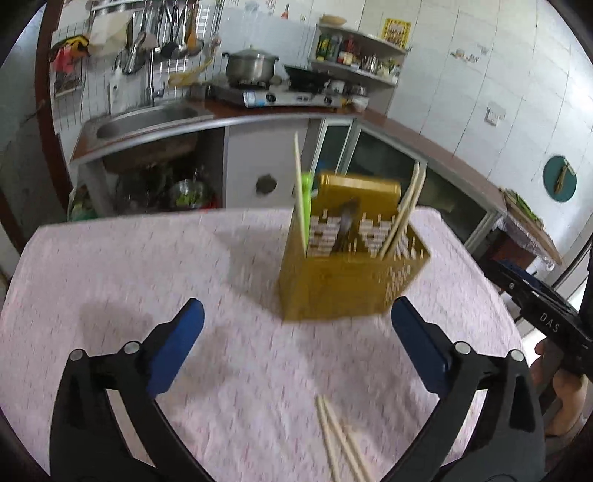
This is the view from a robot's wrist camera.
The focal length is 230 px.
Is the pot at (252, 67) more in the foreground than the pink-clothed table at (111, 278)? no
If you measured straight from the dark grey utensil at (348, 215) to the pot at (252, 67) with a ruler, what would you get? 1.018 metres
Give me the depth of the yellow slotted utensil holder at (334, 293). 0.242 metres
Depth reading at the dark grey utensil at (348, 215)? 0.262 metres
In this picture, how far from the camera is the single chopstick at (298, 185)? 0.219 metres
Estimate the camera's range to the surface at (388, 352). 0.268 metres
Find the depth of the sink at (148, 119). 0.742 metres
